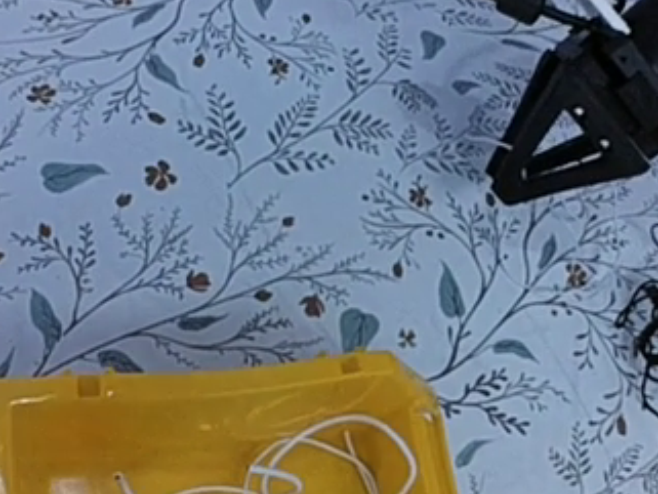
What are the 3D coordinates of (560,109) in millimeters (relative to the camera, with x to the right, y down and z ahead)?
(111, -67, 321)

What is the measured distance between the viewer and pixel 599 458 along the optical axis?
1.116 ft

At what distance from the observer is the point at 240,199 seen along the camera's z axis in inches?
13.83

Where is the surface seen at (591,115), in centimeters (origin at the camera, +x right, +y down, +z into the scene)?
(12.6, -6.4, 31.7)

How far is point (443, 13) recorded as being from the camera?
48.1cm

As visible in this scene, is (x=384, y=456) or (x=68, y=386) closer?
(x=68, y=386)

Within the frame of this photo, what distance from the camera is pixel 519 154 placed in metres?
0.342

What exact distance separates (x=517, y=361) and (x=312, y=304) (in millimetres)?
113

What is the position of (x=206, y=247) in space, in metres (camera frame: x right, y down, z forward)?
(-0.059, 0.000, 0.332)

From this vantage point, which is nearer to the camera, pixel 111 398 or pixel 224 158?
pixel 111 398

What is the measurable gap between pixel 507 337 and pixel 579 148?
10.8 centimetres

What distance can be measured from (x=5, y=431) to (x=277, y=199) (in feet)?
0.649

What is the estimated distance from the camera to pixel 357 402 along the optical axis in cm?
25.7

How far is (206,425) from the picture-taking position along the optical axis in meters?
0.242

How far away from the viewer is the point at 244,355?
0.312m

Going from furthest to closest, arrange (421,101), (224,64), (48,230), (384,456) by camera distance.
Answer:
(421,101) → (224,64) → (48,230) → (384,456)

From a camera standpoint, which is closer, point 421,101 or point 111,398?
point 111,398

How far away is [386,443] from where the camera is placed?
283mm

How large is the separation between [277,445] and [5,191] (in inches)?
6.91

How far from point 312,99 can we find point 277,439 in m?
0.206

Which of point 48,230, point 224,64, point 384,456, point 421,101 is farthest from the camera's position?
point 421,101

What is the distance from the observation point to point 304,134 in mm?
384

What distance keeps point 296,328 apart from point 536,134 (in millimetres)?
151
